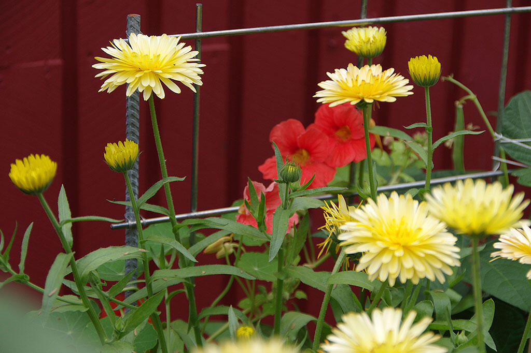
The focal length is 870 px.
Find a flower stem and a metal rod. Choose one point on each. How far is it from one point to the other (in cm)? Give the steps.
Flower stem: pixel (174, 223), depth ~ 56.5 cm
Metal rod: pixel (327, 195), depth ~ 67.3 cm
Gap across the image ~ 10.8 cm
Depth gap = 67.3 - 56.5 = 10.8 cm
Total distance = sqrt(gap across the image**2 + depth gap**2) = sqrt(10.8**2 + 10.8**2) = 15.3 cm
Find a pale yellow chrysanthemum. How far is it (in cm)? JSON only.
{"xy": [382, 334], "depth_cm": 39.9}
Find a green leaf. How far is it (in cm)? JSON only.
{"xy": [200, 271], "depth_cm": 54.1}
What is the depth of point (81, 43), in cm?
78.0
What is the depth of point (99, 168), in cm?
81.4
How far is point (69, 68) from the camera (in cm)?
78.2
